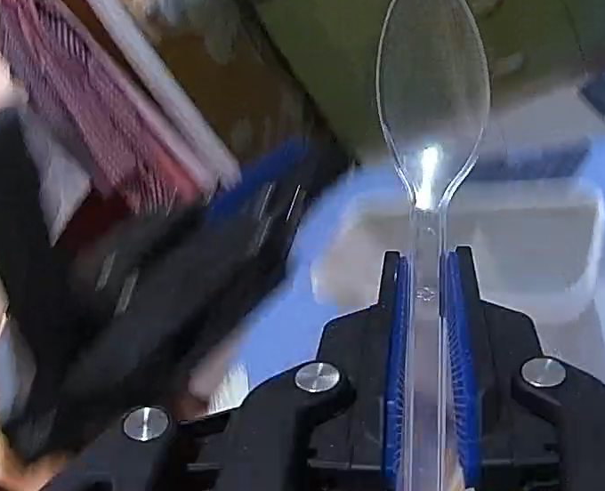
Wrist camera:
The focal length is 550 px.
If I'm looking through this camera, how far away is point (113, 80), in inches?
The depth is 46.3 inches.
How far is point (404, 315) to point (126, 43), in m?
approx 1.152 metres
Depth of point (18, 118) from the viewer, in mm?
Point (18, 118) sits about 147 millimetres away.
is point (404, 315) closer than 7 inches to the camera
Yes
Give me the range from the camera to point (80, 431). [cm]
16.6 centimetres from the camera.
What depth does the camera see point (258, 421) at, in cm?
The depth is 7.7 centimetres.
